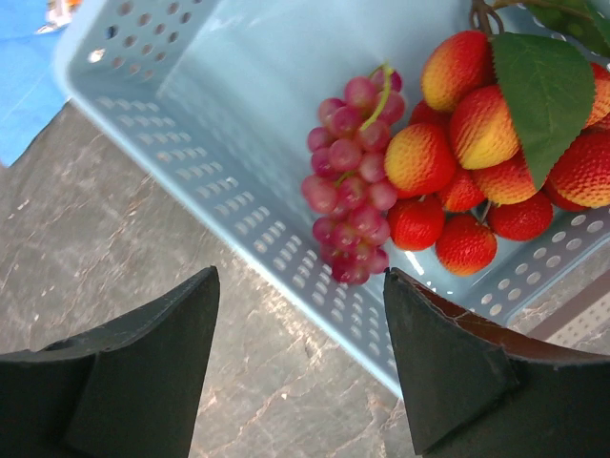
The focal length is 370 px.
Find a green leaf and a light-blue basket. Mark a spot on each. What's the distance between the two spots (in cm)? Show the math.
Green leaf: at (543, 86), depth ≈ 16.1 cm
Light-blue basket: at (191, 124), depth ≈ 26.8 cm
Difference in the image plane ≈ 18.7 cm
Depth difference = 26.8 − 16.1 = 10.7 cm
Straight-line distance = √(difference in the image plane² + depth difference²) = √(18.7² + 10.7²) = 21.5 cm
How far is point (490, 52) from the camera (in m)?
0.18
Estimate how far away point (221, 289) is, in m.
0.30
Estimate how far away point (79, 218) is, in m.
0.30
